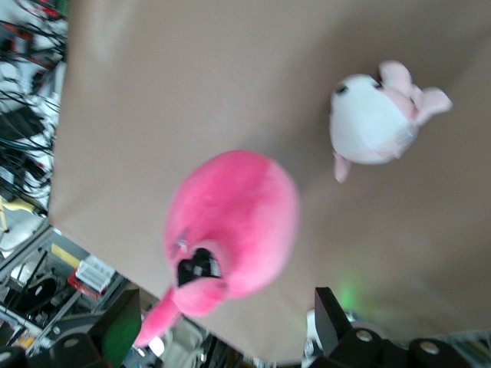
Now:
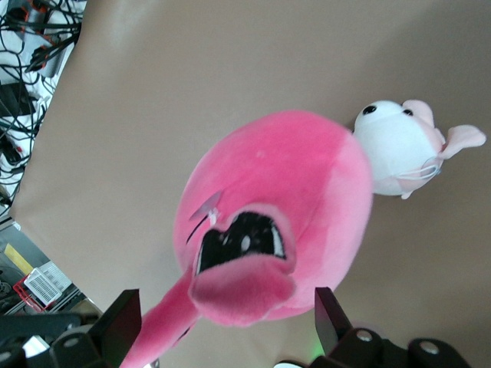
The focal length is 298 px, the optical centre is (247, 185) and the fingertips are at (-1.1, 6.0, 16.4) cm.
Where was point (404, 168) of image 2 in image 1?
[380, 140]
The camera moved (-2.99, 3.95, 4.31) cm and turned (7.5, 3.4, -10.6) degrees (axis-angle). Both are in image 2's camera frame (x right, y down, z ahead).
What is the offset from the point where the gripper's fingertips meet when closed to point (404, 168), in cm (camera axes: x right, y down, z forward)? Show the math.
Match in image 1: (380, 140)
Lens distortion: small
Without the rotation = (380, 140) rotated by (-7.5, -3.4, 10.6) degrees = (361, 203)
Disparity in x = 361 - 404 = -43 px
Pixels from centre = 361 - 247 = 114 px
Depth = (focal length * move right - pixels from centre * move ahead) / disparity = (298 * (-2.99) - 114 * 4.31) / (-43) = (-891.02 - 491.34) / (-43) = -1382.36 / (-43) = 32.1 cm
Right of the camera: about 17.1 cm
Down from the camera: about -1.8 cm
Offset = (right, down, depth) - fingertips = (17.1, -1.8, 32.1) - (-1.1, 6.0, 16.4) = (18.2, -7.8, 15.7) cm
Between the fingers? no
